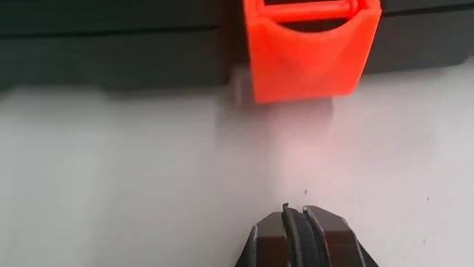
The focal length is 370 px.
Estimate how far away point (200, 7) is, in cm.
8.4
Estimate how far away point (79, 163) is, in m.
0.11
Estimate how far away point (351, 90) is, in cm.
9.3
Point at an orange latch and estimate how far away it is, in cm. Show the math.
Pixel: (295, 63)
Edges: (248, 37), (376, 25)
Apparent size = sqrt((376 - 248)^2 + (37 - 25)^2) = 129 px
True size: about 2.8 cm
Distance = focal length * true size / apparent size = 370 * 2.8 / 129 = 8.0 cm
